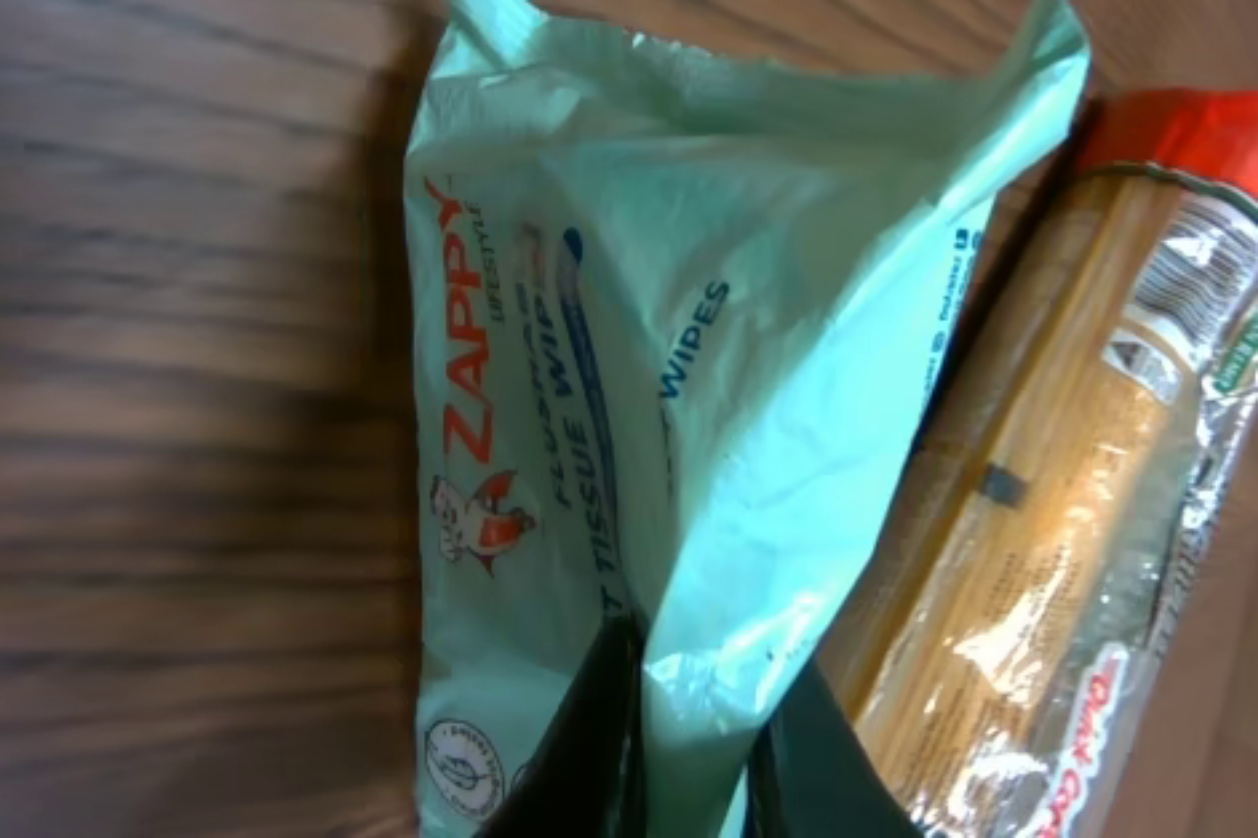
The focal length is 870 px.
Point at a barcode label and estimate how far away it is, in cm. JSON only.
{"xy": [1203, 268], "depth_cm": 22.3}
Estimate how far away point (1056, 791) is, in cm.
18.8
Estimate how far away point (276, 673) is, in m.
0.123
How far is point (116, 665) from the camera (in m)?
0.108
